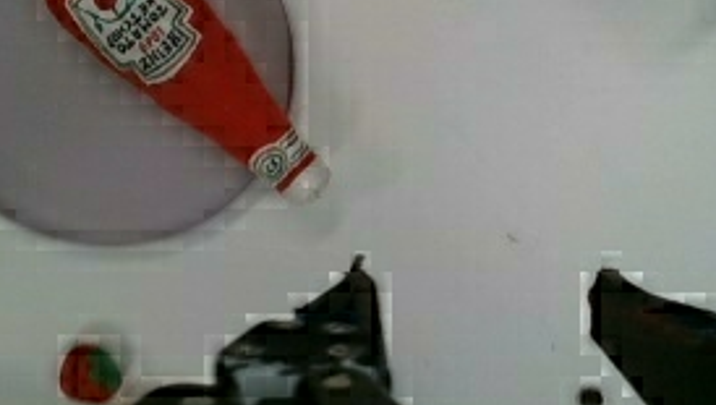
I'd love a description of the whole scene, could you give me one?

A round, greyish-lilac plate sits on a whitish surface at the upper left, with a red Heinz tomato ketchup bottle lying across it and its clear-looking tip poking past the rim. A small round red and green object rests at the lower left. The two dark fingers of a gripper reach in from the bottom, with nothing held between them.

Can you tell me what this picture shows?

A red ketchup bottle lies on a greyish-lilac plate on a pale surface, with a small red and green object nearby and black gripper fingers at the bottom edge.

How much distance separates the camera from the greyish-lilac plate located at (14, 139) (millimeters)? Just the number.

510

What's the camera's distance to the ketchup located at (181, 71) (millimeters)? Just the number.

460

